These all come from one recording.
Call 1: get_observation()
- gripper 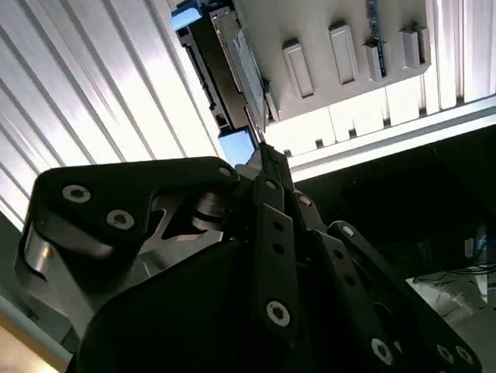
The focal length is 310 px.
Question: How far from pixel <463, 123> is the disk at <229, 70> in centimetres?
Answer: 30.4

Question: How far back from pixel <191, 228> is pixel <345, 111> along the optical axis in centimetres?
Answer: 23.5

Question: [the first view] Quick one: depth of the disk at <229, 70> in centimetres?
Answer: 17.9

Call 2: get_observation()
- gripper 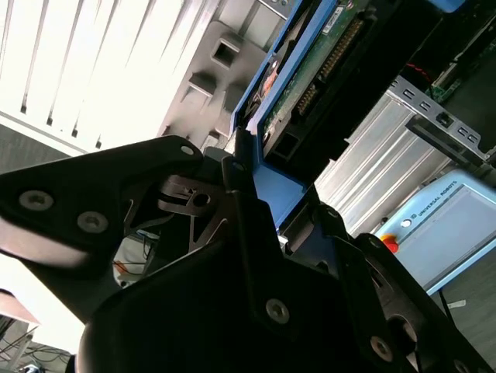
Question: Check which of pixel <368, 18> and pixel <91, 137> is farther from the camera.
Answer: pixel <91, 137>

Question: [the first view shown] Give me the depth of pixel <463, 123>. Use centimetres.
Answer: 34.4

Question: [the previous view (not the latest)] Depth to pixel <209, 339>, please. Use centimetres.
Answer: 6.1

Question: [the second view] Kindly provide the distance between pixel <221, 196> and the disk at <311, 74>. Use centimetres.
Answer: 6.0

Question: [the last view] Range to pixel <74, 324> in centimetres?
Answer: 6.2

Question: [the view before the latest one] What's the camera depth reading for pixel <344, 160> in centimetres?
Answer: 37.5

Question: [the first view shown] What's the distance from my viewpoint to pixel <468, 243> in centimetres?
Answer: 101.6

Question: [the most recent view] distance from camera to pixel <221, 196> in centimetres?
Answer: 11.1

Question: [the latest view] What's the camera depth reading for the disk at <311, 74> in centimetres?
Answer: 12.0

